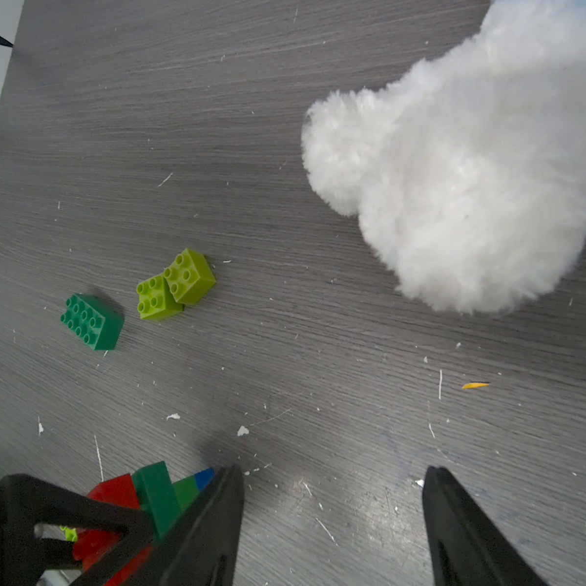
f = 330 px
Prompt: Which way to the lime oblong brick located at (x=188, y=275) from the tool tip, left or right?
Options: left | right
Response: left

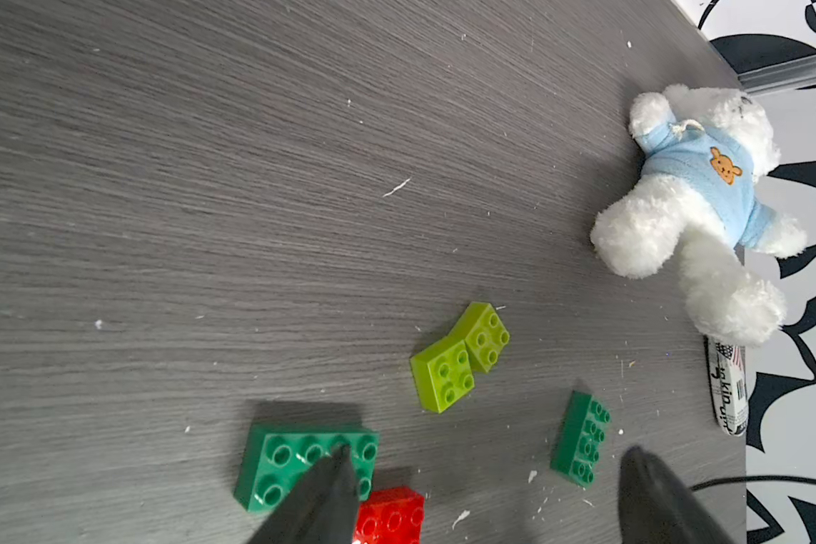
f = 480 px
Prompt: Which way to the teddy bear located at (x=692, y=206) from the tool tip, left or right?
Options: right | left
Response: right

